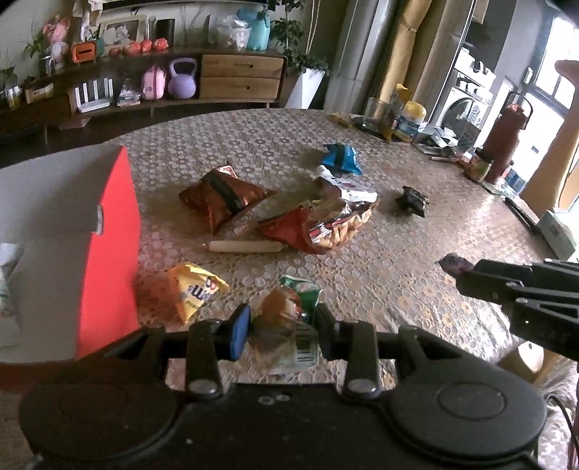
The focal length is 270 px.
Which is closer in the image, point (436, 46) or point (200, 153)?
point (200, 153)

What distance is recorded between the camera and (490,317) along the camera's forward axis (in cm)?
29.1

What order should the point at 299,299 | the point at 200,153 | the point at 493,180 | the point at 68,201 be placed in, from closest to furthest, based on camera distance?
the point at 299,299 < the point at 68,201 < the point at 200,153 < the point at 493,180

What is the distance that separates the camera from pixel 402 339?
9.0 cm

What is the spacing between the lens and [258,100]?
1.542 meters

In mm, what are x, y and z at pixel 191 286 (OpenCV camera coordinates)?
(-79, 34, 221)

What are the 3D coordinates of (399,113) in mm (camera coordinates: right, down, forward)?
(281, -326, 557)

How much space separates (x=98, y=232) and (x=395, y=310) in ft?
0.961

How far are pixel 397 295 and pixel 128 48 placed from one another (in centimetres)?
174.1

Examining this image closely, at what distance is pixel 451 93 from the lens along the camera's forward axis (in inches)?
56.04

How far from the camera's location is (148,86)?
1.234 m

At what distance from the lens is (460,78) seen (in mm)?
1355

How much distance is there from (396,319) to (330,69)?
1.900 metres

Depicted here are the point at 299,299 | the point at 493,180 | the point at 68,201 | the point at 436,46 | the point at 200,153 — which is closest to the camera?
the point at 299,299

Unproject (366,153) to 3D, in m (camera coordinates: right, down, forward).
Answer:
(0.172, -0.197, 0.526)

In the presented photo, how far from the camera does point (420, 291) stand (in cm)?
30.2

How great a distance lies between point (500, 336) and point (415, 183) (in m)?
0.335

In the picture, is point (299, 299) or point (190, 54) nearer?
point (299, 299)

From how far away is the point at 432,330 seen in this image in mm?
266

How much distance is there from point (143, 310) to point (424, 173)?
1.930 feet

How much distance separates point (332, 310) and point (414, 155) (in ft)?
1.713

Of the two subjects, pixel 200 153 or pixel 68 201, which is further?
pixel 200 153

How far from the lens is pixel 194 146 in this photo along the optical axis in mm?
430
